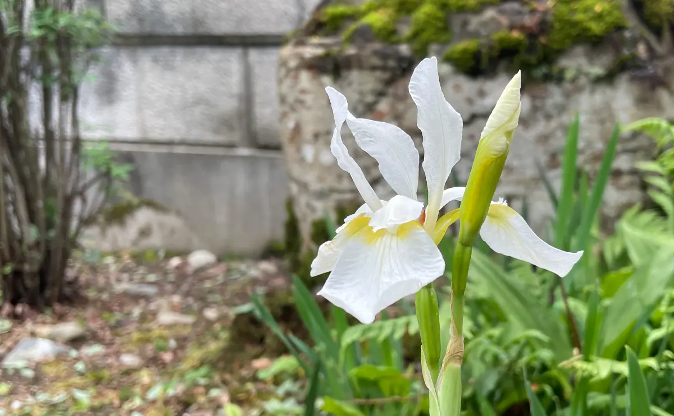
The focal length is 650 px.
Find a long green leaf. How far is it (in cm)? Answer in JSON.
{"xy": [567, 184], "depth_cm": 38.7}
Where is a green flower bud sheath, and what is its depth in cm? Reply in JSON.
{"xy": [429, 327], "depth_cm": 21.3}
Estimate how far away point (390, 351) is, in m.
0.423
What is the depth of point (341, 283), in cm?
20.5
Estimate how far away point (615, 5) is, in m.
0.575
